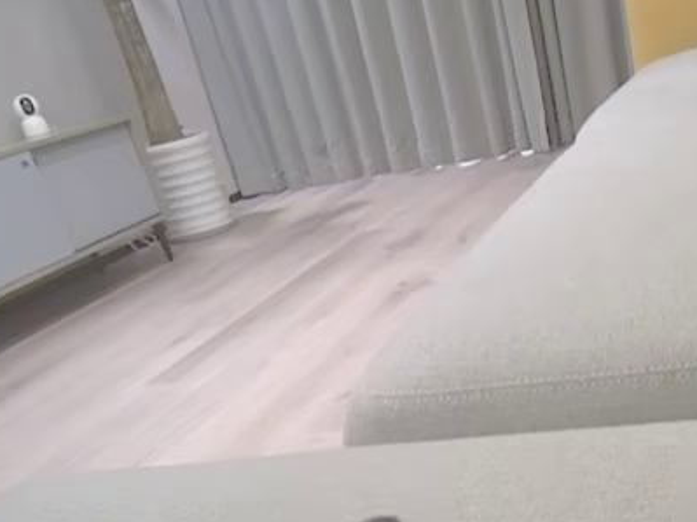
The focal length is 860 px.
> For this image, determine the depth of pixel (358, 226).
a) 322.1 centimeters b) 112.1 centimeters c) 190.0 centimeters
a
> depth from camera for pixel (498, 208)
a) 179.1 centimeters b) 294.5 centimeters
b
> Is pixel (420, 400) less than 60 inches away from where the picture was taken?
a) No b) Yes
b
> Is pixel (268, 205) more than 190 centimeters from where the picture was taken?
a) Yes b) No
a
